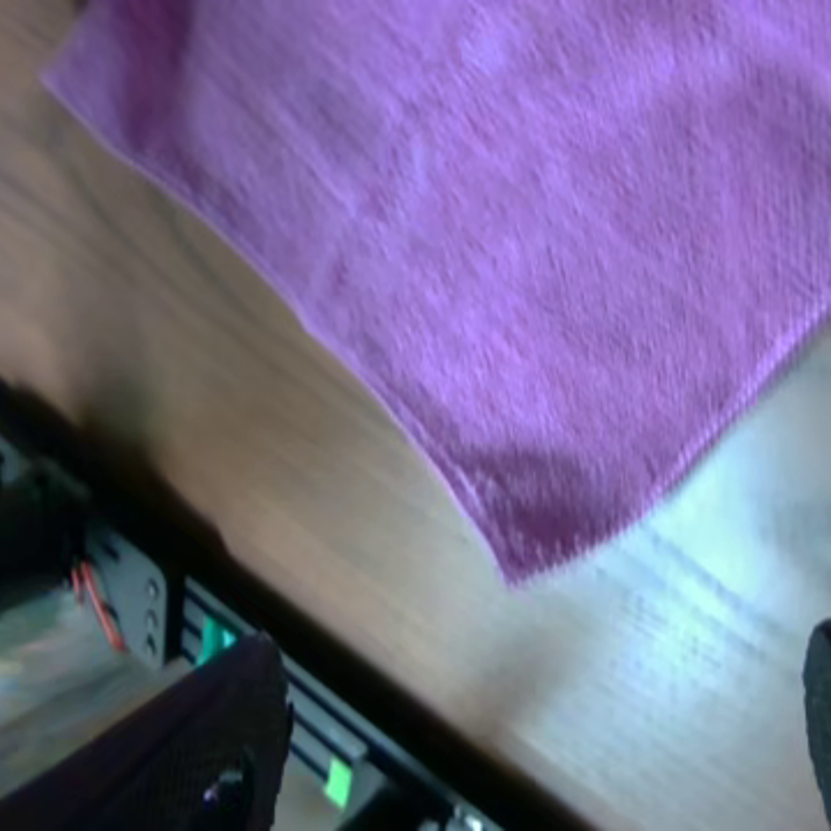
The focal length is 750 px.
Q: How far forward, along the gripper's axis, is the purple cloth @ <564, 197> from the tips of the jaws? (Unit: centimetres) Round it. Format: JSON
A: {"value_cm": 17}
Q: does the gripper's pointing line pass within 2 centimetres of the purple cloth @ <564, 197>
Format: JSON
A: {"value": false}
